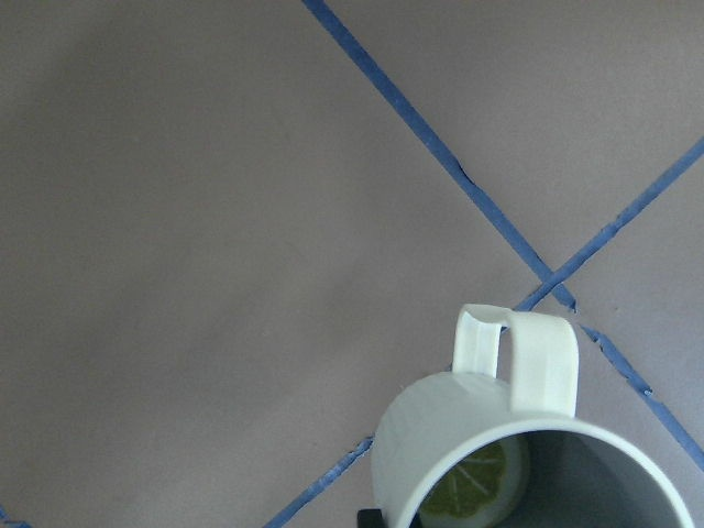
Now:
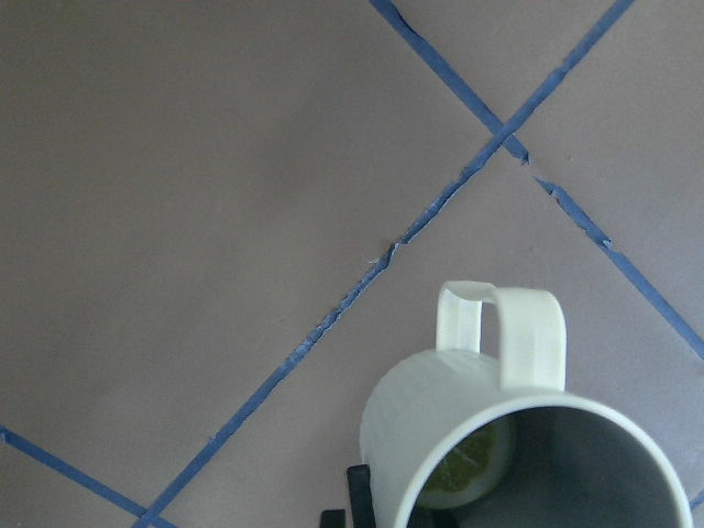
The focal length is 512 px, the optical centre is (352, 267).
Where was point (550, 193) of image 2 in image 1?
[595, 340]
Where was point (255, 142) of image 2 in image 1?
[309, 274]
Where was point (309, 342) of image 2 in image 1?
[340, 467]
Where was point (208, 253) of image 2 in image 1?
[251, 374]
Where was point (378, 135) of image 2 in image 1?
[429, 275]
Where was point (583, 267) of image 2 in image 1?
[622, 414]
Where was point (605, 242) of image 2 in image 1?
[646, 392]
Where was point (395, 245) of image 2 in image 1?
hidden
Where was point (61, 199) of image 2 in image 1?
[117, 314]
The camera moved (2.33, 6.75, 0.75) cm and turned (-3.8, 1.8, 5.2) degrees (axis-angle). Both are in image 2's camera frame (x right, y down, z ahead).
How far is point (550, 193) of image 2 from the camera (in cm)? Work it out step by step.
Match in image 1: (595, 340)
Lens distortion: small
Corrected for the turn = (595, 340) rotated by (3.8, -1.8, -5.2) degrees = (578, 284)
Disparity in y = 284 - 193 = 91 px
Pixels from centre = 284 - 267 = 17 px
Depth = (focal length · move down - pixels from centre · move ahead) / disparity = (512 · 6.75 - 17 · 0.75) / 91 = (3456 - 12.75) / 91 = 3443.25 / 91 = 37.8 cm
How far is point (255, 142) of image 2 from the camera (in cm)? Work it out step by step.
Match in image 1: (309, 274)
Lens distortion: small
Corrected for the turn = (309, 274) rotated by (3.8, -1.8, -5.2) degrees = (292, 245)
Disparity in y = 245 - 142 = 103 px
Pixels from centre = 245 - 267 = -22 px
Depth = (focal length · move down - pixels from centre · move ahead) / disparity = (512 · 6.75 - (-22) · 0.75) / 103 = (3456 - (-16.5)) / 103 = 3472.5 / 103 = 33.7 cm
